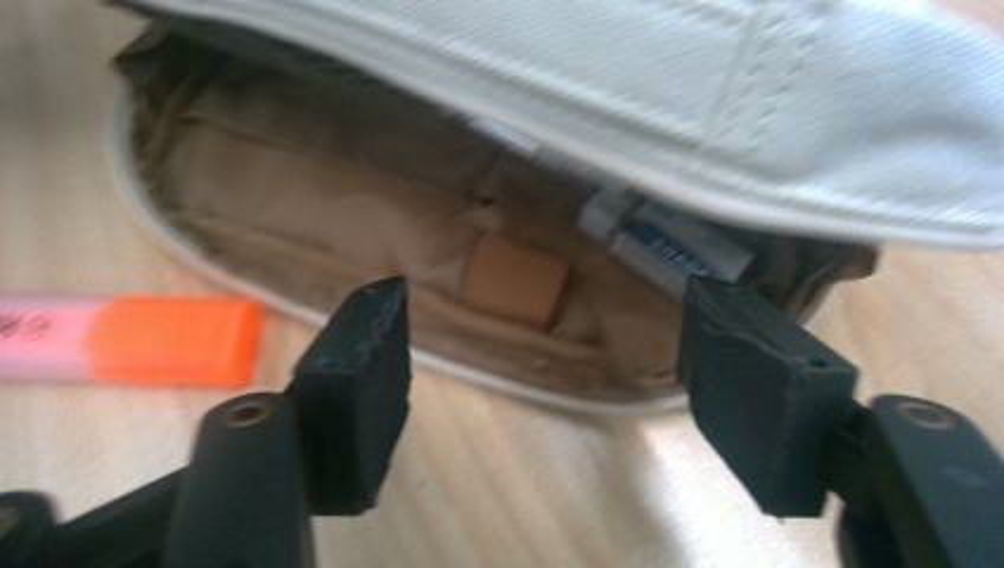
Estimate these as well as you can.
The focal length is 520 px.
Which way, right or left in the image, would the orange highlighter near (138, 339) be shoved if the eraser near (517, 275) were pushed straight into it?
Left
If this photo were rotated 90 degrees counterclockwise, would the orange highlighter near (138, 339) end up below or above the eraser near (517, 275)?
Below
